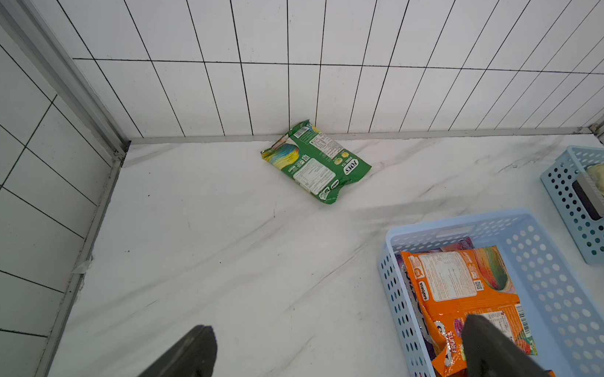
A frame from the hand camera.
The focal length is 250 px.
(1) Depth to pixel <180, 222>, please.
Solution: The distance from the camera to pixel <180, 222> is 0.416 meters.
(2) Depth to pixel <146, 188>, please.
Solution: The distance from the camera to pixel <146, 188> is 0.451 meters.
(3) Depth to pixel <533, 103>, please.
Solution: The distance from the camera to pixel <533, 103> is 0.540 meters.
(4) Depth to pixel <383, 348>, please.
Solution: The distance from the camera to pixel <383, 348> is 0.327 meters.
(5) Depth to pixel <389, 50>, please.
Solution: The distance from the camera to pixel <389, 50> is 0.419 meters.
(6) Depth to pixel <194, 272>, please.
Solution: The distance from the camera to pixel <194, 272> is 0.371 meters.
